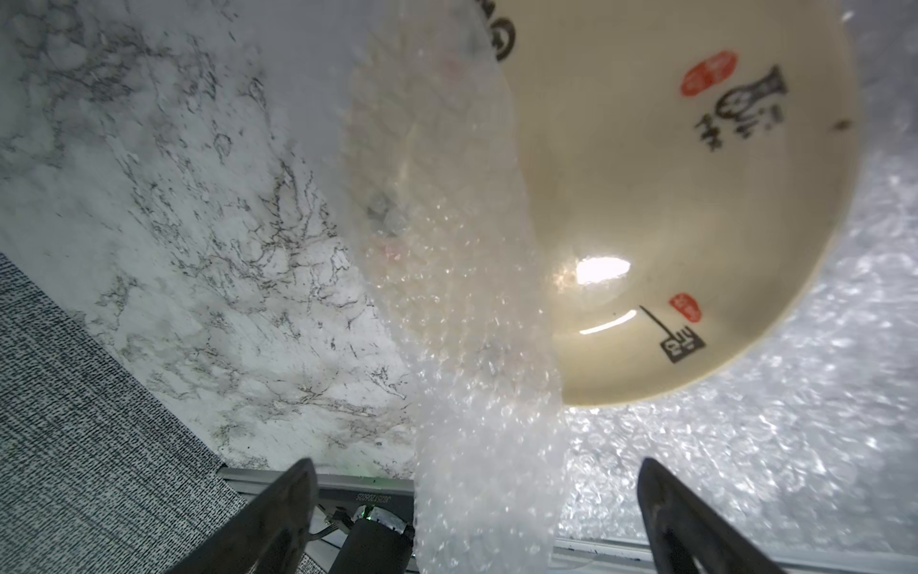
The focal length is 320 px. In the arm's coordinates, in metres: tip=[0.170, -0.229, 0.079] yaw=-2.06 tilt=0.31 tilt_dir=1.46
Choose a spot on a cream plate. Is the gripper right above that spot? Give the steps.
Cream plate: at (686, 108)
Where the gripper would land: (511, 322)
Offset right in the image ≈ 0.045 m
Offset up in the image ≈ 0.085 m
Image right, in the arm's axes = (cos(yaw), sin(yaw)) = (cos(-2.06), sin(-2.06)) = (-0.470, -0.883)
Image up, in the arm's axes = (-sin(yaw), cos(yaw)) = (0.883, -0.470)
Move = offset right × image right + offset up × image up = 0.045 × (-0.470, -0.883) + 0.085 × (0.883, -0.470) = (0.054, -0.080) m
New position = tip + move = (0.170, -0.229) + (0.054, -0.080) = (0.224, -0.309) m
Length of the move = √(0.054² + (-0.080)²) = 0.097 m
Lined up (within 0.02 m)? 0.097 ≥ 0.02, so no
